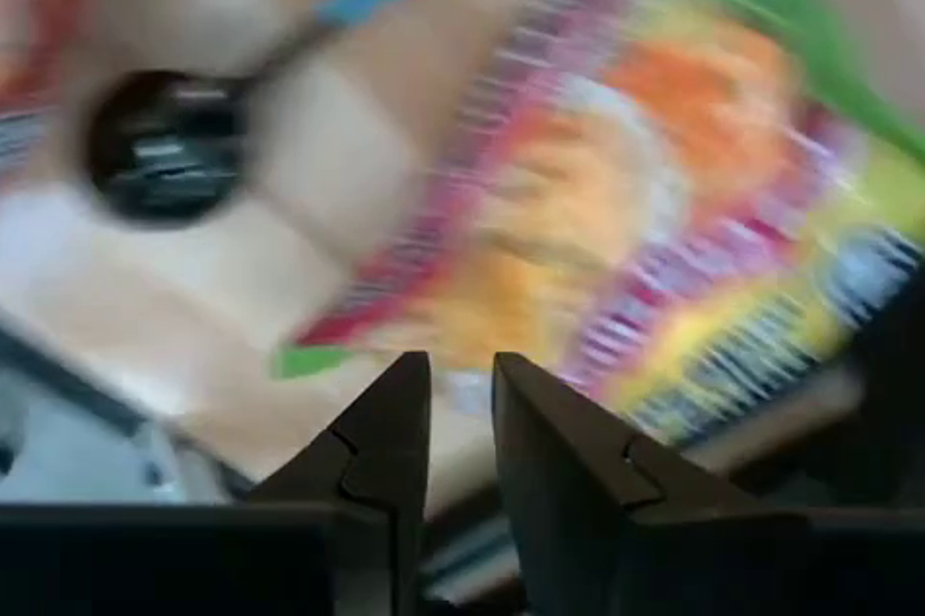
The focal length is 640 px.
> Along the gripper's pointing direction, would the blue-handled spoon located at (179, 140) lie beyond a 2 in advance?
yes
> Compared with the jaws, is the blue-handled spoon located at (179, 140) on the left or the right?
left
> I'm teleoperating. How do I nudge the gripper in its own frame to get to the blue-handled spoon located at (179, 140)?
left by 2.8 in; up by 1.1 in; forward by 2.9 in
